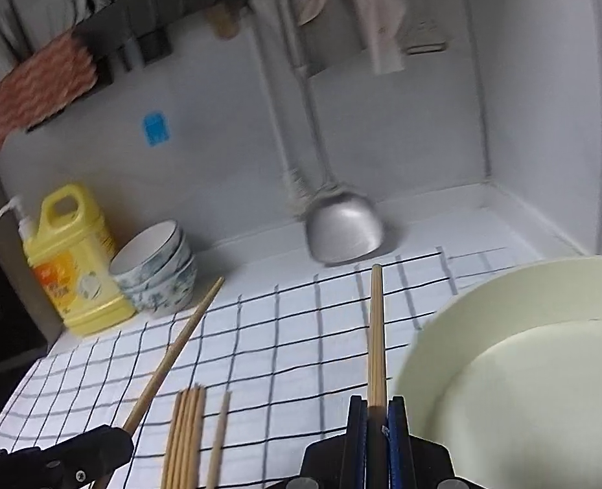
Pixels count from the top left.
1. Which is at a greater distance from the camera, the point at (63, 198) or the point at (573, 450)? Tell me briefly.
My answer is the point at (63, 198).
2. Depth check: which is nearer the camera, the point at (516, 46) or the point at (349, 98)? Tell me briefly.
The point at (516, 46).
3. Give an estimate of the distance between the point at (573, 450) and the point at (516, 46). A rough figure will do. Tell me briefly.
Around 403 millimetres.
